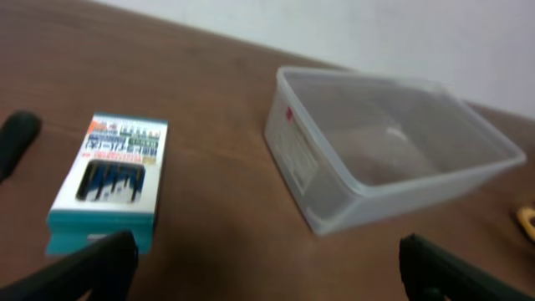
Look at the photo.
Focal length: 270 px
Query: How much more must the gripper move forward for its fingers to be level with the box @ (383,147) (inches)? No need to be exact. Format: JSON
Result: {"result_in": 13}
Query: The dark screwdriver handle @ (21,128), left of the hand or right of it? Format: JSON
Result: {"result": "left"}
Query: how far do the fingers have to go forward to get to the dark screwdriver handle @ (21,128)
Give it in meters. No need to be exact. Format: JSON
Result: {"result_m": 0.17}
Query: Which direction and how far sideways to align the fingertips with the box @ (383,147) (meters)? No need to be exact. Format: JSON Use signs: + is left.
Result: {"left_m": -0.19}
